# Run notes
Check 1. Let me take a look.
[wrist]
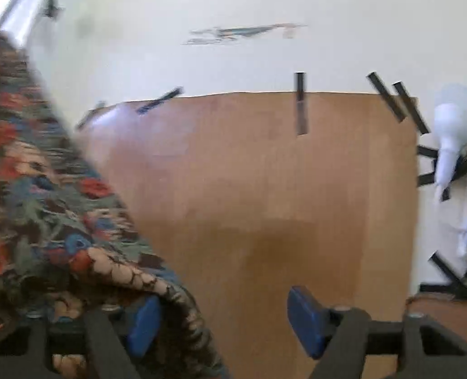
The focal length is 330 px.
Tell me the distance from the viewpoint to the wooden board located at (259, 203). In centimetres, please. ~56.6 centimetres.
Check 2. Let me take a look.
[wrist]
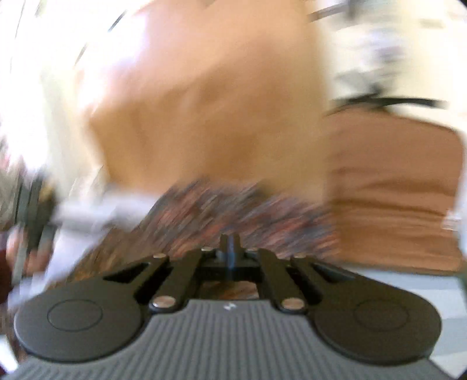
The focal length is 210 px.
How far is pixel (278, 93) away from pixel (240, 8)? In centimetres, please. ~18.4 centimetres.
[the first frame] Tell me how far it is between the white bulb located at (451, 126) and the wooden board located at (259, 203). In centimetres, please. ~34.4 centimetres.
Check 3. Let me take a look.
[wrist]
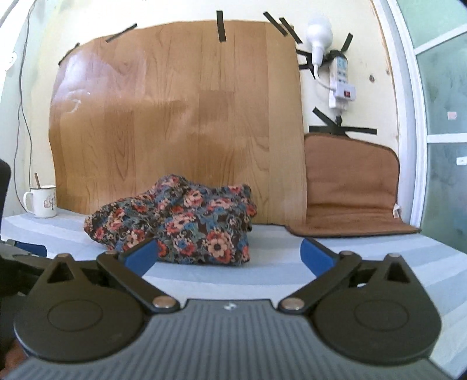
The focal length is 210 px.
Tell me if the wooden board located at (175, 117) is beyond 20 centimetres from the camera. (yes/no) Yes.
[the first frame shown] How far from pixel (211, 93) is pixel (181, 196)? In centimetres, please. ~19.9 centimetres.
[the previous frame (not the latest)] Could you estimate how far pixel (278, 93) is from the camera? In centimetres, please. ~34.1 centimetres.
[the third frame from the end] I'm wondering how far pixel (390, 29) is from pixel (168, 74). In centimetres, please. ~43.2 centimetres.
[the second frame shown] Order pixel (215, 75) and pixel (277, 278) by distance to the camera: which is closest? Pixel (277, 278).
